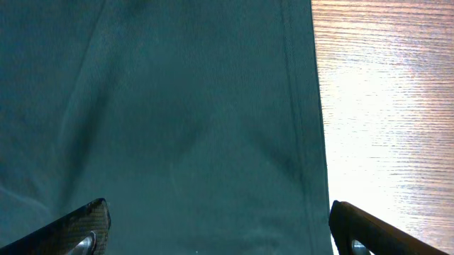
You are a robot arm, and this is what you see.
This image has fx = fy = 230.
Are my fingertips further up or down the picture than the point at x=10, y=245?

up

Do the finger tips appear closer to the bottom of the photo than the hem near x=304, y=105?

yes

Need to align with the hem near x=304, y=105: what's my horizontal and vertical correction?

6.2 cm to the right and 1.1 cm up

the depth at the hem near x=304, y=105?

18.1 cm

